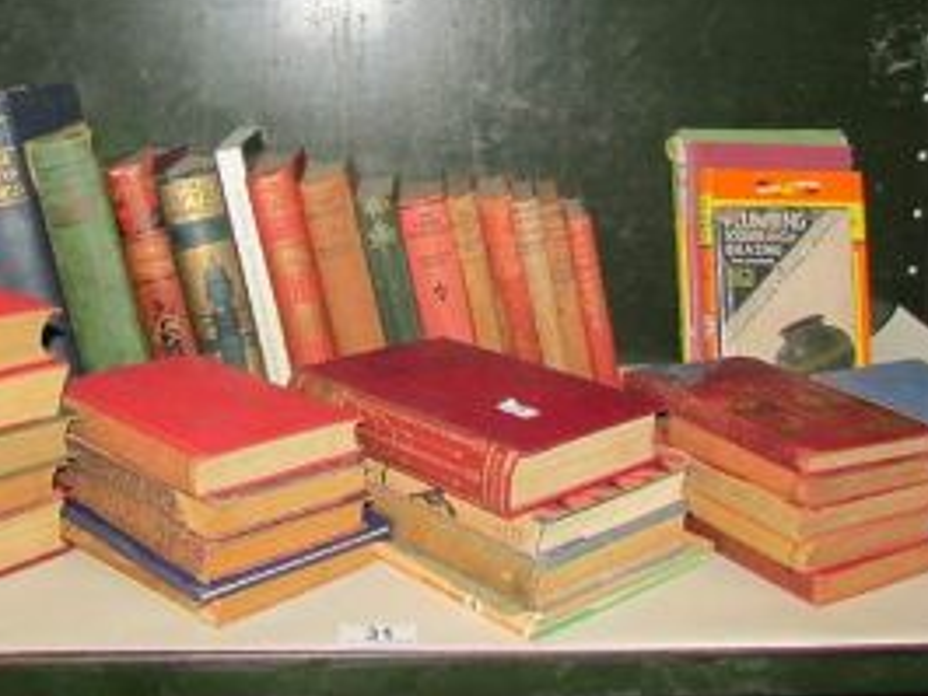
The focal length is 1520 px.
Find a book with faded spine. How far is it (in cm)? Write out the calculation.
Position in the image: (253, 246)
Edge pixels: (232, 131), (278, 382)
Apparent size = √((278 - 232)² + (382 - 131)²) = 255 px
Real size ≈ 17.0 cm
Depth = focal length × real size / apparent size = 1520 × 17.0 / 255 = 101.3 cm
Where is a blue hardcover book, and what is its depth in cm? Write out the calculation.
Position in the image: (222, 585)
Edge pixels: (68, 533), (386, 536)
Apparent size = √((386 - 68)² + (536 - 533)²) = 318 px
Real size ≈ 17.7 cm
Depth = focal length × real size / apparent size = 1520 × 17.7 / 318 = 84.6 cm
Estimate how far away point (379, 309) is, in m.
1.036
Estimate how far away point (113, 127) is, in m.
1.205
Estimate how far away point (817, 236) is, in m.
1.131
